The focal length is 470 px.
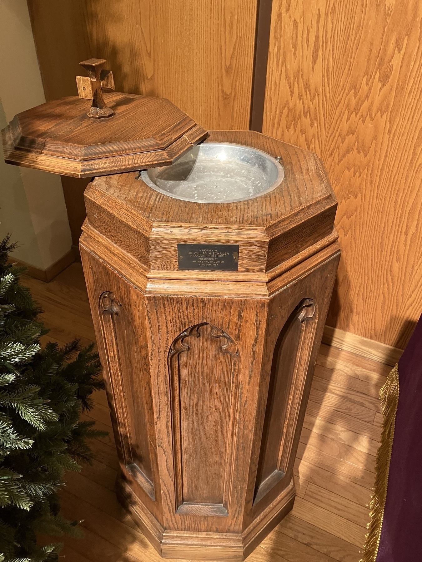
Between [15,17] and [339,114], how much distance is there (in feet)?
3.70

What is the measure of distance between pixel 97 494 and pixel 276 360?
2.57 feet

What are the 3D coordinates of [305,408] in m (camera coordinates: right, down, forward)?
(0.22, 0.30, 1.11)

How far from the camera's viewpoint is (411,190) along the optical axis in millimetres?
1387

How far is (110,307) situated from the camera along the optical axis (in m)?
0.92

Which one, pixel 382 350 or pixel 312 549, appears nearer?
pixel 312 549

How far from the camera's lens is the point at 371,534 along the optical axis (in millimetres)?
869

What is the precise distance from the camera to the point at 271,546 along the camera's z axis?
1264 mm

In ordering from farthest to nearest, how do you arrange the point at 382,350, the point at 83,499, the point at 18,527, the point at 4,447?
the point at 382,350
the point at 83,499
the point at 18,527
the point at 4,447

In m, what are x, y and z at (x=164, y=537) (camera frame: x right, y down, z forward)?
(-0.12, 0.64, 1.18)

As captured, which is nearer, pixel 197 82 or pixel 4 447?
pixel 4 447

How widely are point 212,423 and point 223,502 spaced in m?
0.28

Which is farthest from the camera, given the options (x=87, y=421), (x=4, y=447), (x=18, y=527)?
(x=87, y=421)

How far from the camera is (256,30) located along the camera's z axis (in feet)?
4.25

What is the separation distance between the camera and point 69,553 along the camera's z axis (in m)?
1.24

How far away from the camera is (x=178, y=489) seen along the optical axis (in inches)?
42.9

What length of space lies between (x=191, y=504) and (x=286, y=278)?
0.66 metres

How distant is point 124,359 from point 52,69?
48.7 inches

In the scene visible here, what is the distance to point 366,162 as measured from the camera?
1398mm

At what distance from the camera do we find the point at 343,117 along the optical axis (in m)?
1.36

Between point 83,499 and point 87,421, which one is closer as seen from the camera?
point 87,421

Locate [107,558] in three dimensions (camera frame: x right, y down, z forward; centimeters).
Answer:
(-27, 72, 123)

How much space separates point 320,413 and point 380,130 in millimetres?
929
